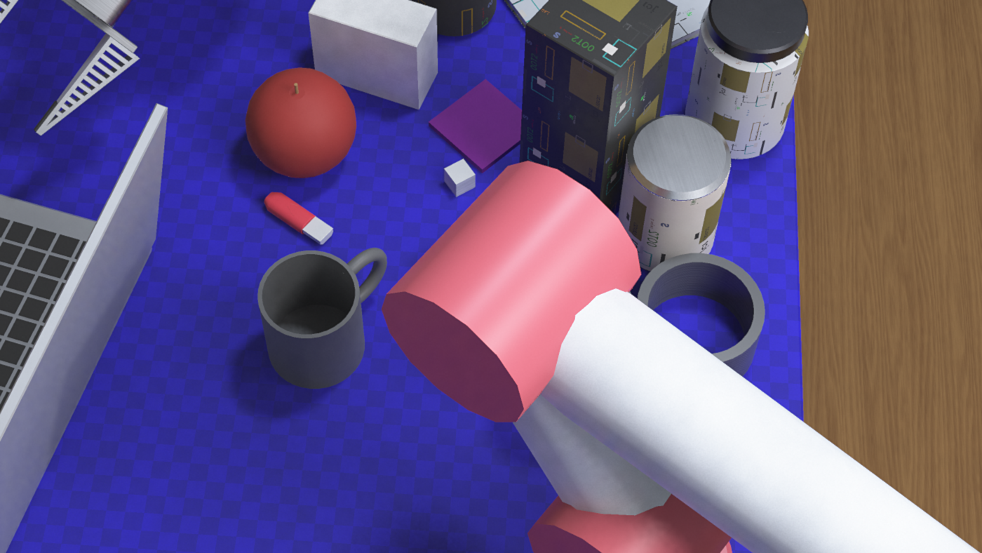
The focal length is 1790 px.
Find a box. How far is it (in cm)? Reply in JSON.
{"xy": [377, 46], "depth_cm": 137.0}
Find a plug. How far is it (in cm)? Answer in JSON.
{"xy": [297, 217], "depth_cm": 135.3}
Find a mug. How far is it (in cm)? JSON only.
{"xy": [314, 308], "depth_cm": 132.2}
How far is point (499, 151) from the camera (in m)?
1.394
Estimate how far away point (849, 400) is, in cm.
201.7
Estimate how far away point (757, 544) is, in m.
1.016
